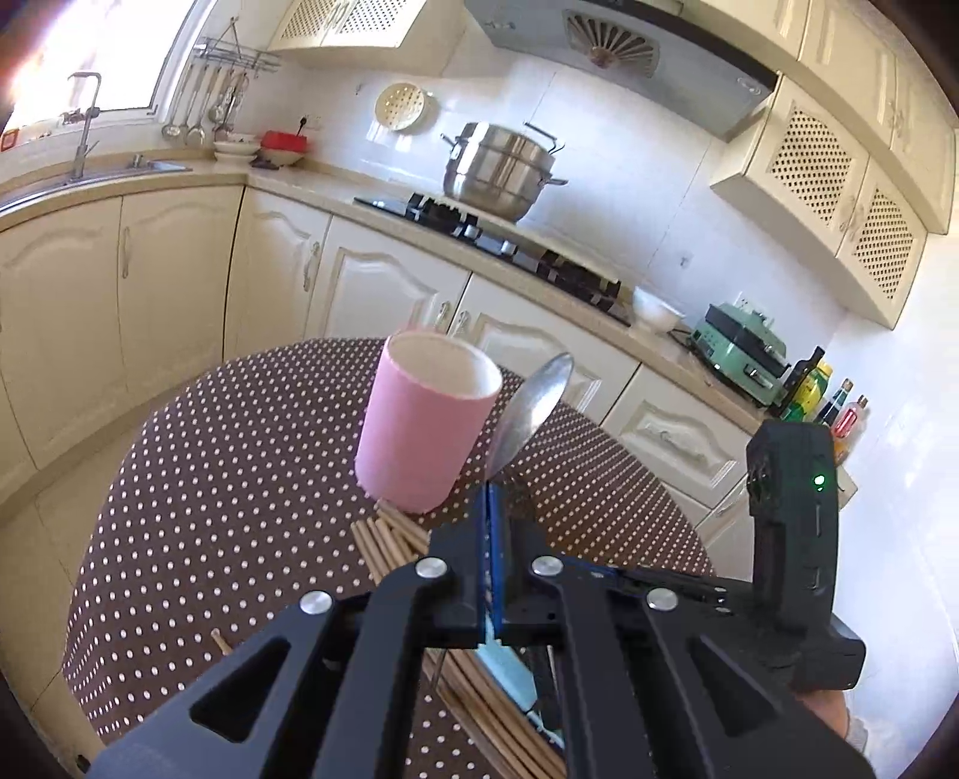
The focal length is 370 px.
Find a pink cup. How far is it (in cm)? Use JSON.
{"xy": [434, 393], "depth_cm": 20.9}
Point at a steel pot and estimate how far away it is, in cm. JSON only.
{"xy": [497, 171], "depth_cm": 83.8}
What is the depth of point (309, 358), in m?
0.36
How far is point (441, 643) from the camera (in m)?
0.07
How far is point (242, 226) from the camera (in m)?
0.89
